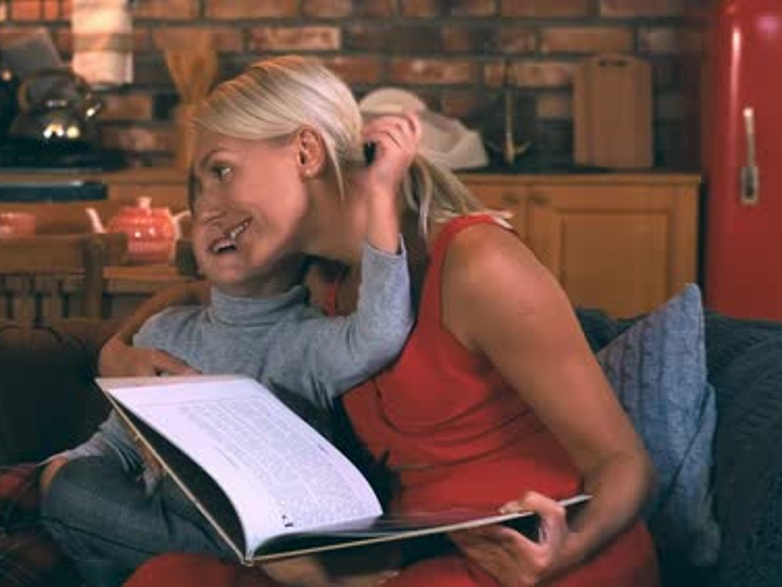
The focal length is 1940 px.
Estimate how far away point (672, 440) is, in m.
1.909
